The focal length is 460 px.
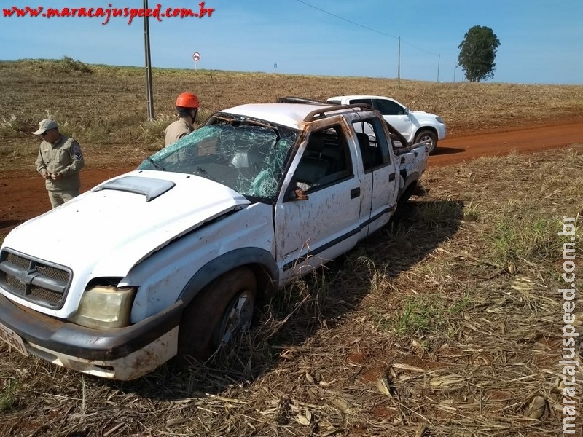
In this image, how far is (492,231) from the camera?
218 inches

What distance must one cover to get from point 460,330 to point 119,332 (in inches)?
101

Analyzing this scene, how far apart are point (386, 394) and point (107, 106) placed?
62.3 feet

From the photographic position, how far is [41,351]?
287cm

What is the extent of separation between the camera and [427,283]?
14.7ft

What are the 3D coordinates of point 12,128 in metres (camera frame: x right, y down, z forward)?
(-7.51, -2.42, 12.38)

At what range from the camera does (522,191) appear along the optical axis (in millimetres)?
7273

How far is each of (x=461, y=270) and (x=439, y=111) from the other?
54.1 ft

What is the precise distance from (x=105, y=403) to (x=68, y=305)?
0.71 metres

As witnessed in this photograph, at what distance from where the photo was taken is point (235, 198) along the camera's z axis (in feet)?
11.2

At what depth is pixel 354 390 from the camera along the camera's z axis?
3.05m

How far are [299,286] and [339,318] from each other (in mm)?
440

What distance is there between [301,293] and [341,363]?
0.76 meters

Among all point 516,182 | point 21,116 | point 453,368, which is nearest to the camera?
point 453,368

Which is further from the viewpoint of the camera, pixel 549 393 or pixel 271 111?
pixel 271 111

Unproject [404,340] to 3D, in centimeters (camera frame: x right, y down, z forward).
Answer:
(88, 95, 359)

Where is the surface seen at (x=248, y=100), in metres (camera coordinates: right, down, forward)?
(-2.27, -6.15, 24.02)

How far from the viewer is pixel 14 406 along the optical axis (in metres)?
2.91

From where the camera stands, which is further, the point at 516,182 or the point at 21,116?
the point at 21,116

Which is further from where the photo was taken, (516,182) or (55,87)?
(55,87)

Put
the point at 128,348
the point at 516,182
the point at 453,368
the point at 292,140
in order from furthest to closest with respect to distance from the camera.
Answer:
1. the point at 516,182
2. the point at 292,140
3. the point at 453,368
4. the point at 128,348

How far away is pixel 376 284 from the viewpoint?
14.5ft

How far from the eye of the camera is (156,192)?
339 cm
